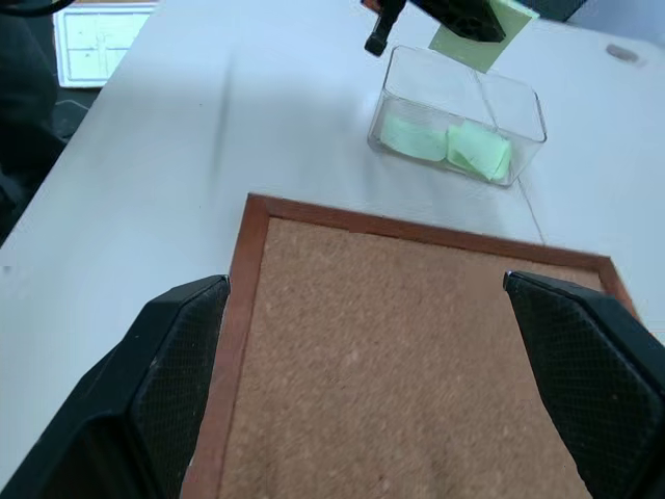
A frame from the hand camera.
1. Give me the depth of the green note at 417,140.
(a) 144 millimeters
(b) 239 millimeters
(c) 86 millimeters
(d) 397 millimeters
(d)
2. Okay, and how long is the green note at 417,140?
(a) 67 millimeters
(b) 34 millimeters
(a)
